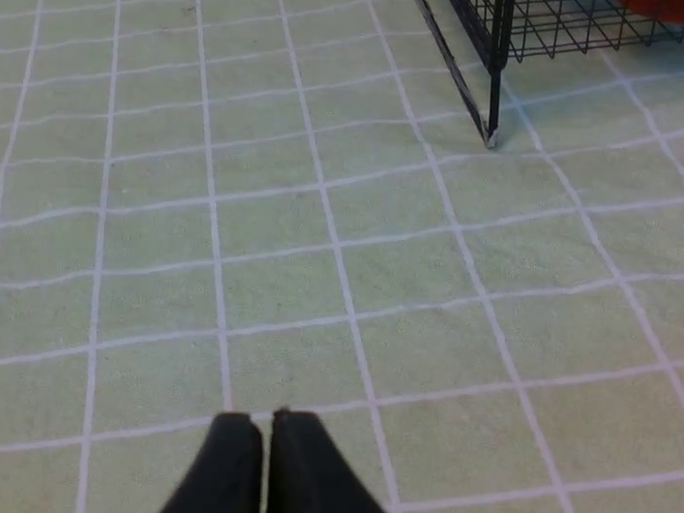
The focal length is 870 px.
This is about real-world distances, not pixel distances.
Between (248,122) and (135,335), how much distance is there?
14.3 cm

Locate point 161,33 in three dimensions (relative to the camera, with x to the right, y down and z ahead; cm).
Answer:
(-10.3, -12.8, 49.3)

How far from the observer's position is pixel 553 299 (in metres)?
0.329

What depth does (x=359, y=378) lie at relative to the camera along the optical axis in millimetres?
303

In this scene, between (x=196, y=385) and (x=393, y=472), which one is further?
(x=196, y=385)

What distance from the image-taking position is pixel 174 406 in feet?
0.968

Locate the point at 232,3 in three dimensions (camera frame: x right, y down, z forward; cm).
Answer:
(-6.5, -15.1, 51.7)

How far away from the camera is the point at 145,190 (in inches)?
15.18

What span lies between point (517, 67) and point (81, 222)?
0.748ft

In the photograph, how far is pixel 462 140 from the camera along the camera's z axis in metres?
0.404

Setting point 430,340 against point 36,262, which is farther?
point 36,262

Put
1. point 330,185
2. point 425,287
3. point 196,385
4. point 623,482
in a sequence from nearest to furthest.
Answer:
point 623,482, point 196,385, point 425,287, point 330,185

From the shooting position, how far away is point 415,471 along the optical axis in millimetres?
276

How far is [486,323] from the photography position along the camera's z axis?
32.1 centimetres

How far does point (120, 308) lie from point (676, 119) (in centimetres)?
25.9

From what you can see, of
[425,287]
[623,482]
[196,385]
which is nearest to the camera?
[623,482]

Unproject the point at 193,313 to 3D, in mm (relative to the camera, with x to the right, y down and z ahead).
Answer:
(-56, 22, 328)

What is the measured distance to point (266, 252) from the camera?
0.353m

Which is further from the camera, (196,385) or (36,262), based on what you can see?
(36,262)

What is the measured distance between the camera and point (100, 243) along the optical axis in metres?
0.358

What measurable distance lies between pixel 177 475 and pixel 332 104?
0.714 ft

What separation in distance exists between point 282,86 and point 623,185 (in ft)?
0.559

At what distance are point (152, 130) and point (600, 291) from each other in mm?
220
